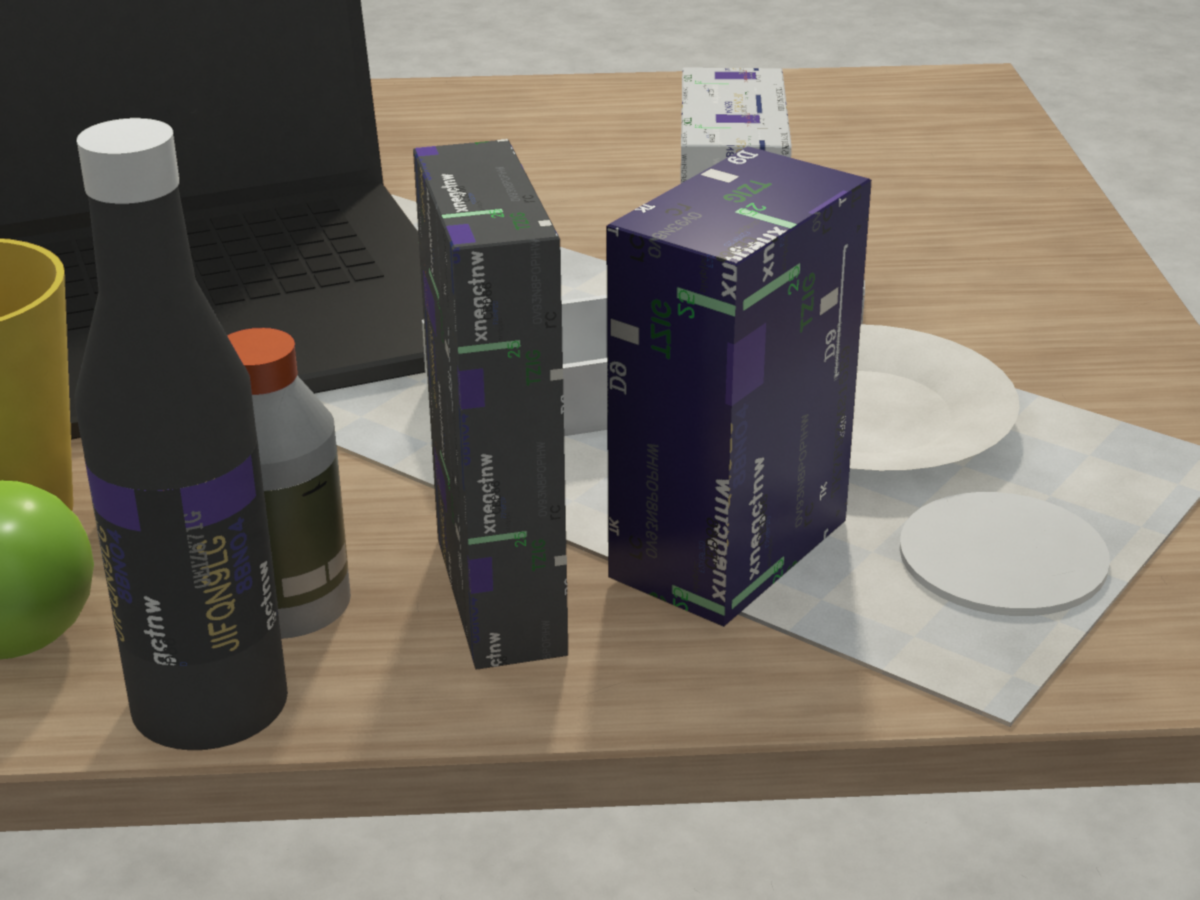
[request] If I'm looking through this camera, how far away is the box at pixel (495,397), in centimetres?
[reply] approx. 66.1 centimeters
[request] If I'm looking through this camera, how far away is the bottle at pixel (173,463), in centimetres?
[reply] approx. 61.8 centimeters
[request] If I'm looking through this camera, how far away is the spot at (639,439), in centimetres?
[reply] approx. 72.4 centimeters
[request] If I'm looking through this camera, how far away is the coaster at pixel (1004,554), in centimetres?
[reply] approx. 77.7 centimeters
